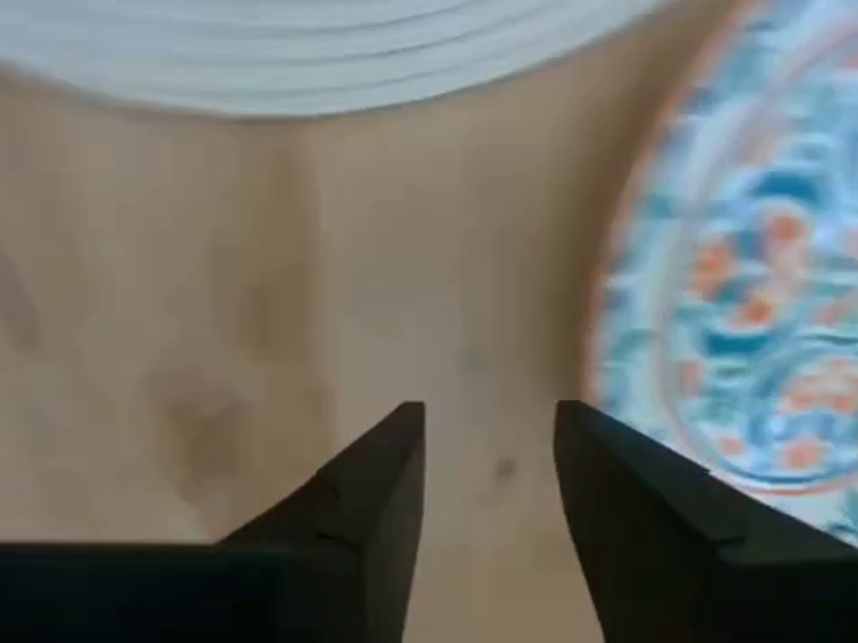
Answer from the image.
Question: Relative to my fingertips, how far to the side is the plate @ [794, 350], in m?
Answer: 0.099m right

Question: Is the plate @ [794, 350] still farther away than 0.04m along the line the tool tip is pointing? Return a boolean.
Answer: true

